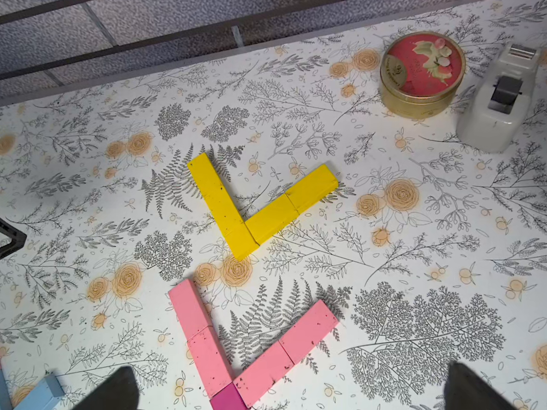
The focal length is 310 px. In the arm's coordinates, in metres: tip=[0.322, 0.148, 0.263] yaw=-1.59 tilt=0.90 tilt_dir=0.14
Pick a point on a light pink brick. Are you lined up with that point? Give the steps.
Light pink brick: pixel (316, 325)
Where the gripper would land if it went straight down: (338, 364)
Gap right in the image ~ -0.021 m
Gap up in the image ~ 0.035 m
Image right, in the arm's axes = (cos(yaw), sin(yaw)) = (cos(-1.59), sin(-1.59)) = (-0.019, -1.000)
Image up, in the arm's axes = (-sin(yaw), cos(yaw)) = (1.000, -0.019)
Move = gap right * image right + gap up * image up = -0.021 * (-0.019, -1.000) + 0.035 * (1.000, -0.019) = (0.035, 0.020) m
New position = tip + move = (0.322, 0.148) + (0.035, 0.020) = (0.357, 0.168) m
Distance to move = sqrt(0.035**2 + 0.020**2) = 0.040 m
Lined up (within 0.02 m)? 0.040 >= 0.02, so no
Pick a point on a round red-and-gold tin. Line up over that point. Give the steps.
Round red-and-gold tin: pixel (423, 61)
Where the gripper would land if it went straight down: (338, 364)
Gap right in the image ~ 0.128 m
Gap up in the image ~ 0.324 m
Image right, in the arm's axes = (cos(yaw), sin(yaw)) = (cos(-1.59), sin(-1.59)) = (-0.019, -1.000)
Image up, in the arm's axes = (-sin(yaw), cos(yaw)) = (1.000, -0.019)
Move = gap right * image right + gap up * image up = 0.128 * (-0.019, -1.000) + 0.324 * (1.000, -0.019) = (0.322, -0.134) m
New position = tip + move = (0.322, 0.148) + (0.322, -0.134) = (0.644, 0.014) m
Distance to move = sqrt(0.322**2 + (-0.134)**2) = 0.349 m
Lined up before moving (within 0.02 m)? 0.349 >= 0.02, so no
